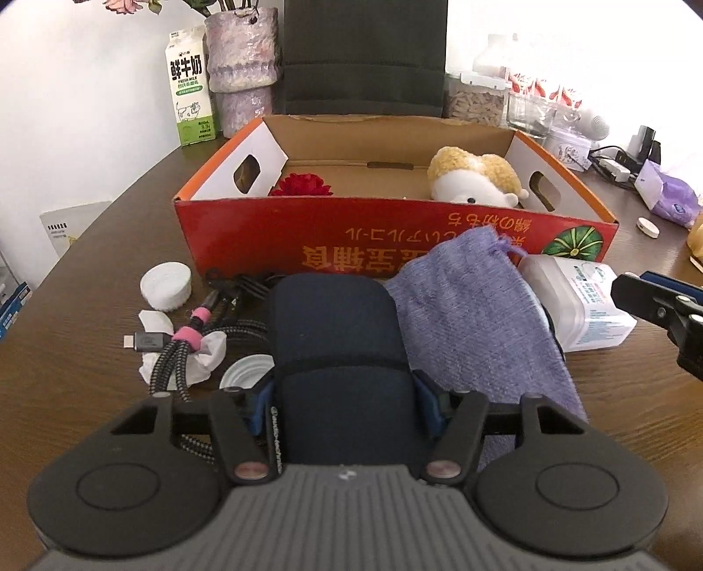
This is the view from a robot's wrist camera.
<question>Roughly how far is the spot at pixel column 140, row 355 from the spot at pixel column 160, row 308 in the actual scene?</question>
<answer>4 cm</answer>
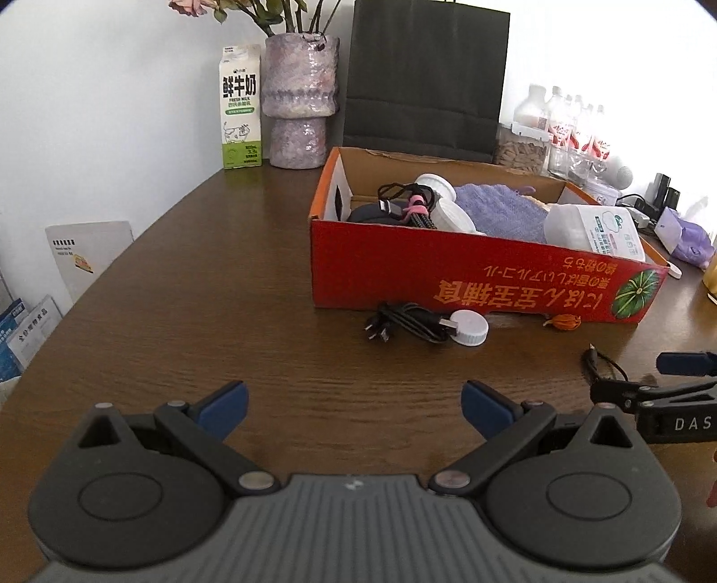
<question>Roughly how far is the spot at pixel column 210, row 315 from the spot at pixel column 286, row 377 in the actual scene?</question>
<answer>9 cm</answer>
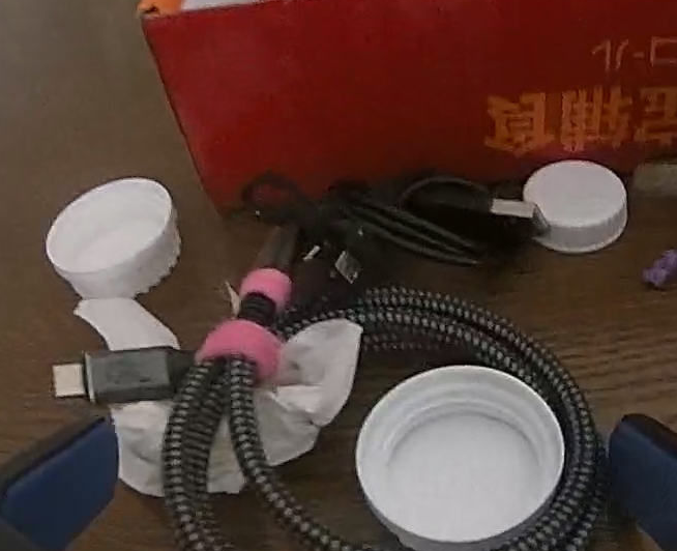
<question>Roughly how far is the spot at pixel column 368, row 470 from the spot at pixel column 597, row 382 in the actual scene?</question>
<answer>6 cm</answer>
